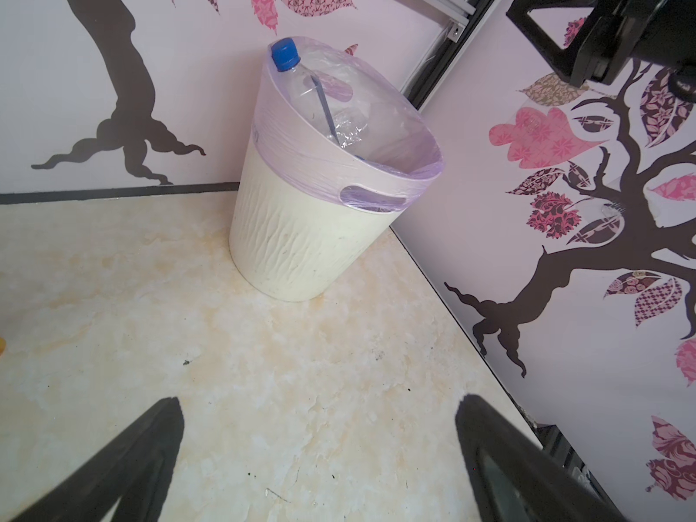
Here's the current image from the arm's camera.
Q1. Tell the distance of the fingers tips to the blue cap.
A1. 36.6 cm.

